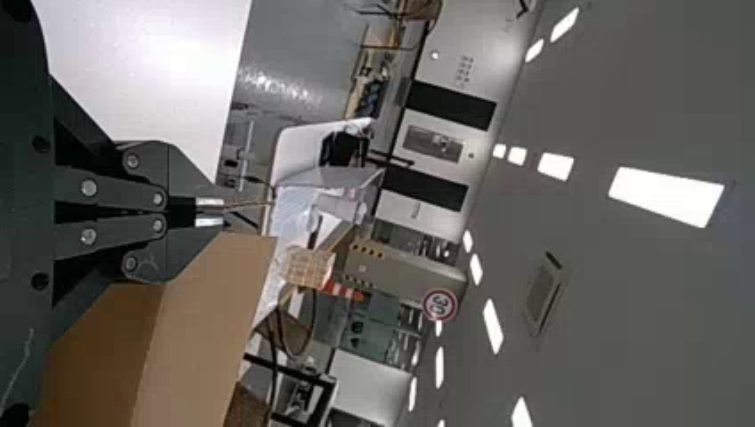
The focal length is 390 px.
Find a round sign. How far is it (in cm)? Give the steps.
Position in the image: (438, 301)
Endpoints: (422, 305), (456, 305)
Span in pixels = 456 - 422 = 34 px
True span: about 43.7 cm
Distance = focal length * true span / span in pixels = 390 * 43.7 / 34 = 501.3 cm
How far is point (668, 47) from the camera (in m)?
3.27
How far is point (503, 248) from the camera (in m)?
6.45
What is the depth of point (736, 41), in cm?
248.7
